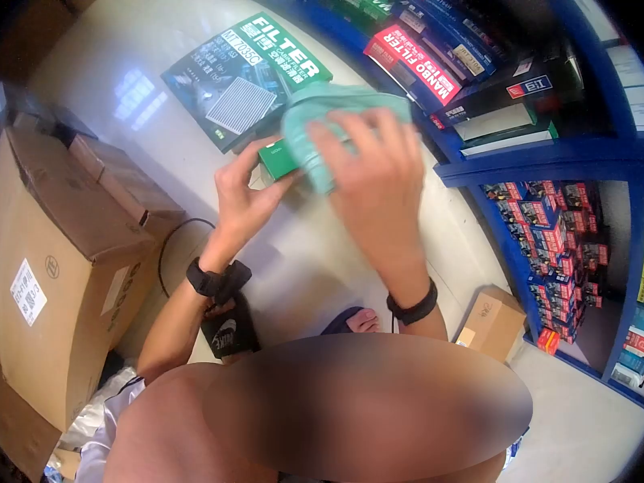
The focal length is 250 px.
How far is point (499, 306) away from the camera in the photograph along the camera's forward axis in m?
0.56

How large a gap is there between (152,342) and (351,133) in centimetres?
36.6

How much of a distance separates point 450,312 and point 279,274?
1.643 feet

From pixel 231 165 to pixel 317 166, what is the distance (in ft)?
0.34

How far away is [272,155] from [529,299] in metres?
0.89

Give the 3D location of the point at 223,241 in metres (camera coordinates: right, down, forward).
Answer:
(-0.122, -0.001, 0.290)

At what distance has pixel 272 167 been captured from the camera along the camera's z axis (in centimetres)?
25.2

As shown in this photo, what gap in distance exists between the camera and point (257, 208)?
11.25 inches

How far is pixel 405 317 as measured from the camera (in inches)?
10.80

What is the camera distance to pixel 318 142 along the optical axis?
0.686 ft

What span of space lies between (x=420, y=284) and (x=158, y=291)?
1.601 ft

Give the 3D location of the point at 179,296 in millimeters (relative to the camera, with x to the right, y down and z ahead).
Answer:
(-188, 72, 283)

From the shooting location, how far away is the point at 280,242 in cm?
53.0

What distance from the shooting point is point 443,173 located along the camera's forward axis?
1.859 feet

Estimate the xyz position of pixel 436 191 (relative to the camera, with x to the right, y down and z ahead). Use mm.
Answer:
(299, -132, 591)

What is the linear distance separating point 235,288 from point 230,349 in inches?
7.43

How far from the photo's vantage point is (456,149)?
48.4cm

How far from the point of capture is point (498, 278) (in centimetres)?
67.2
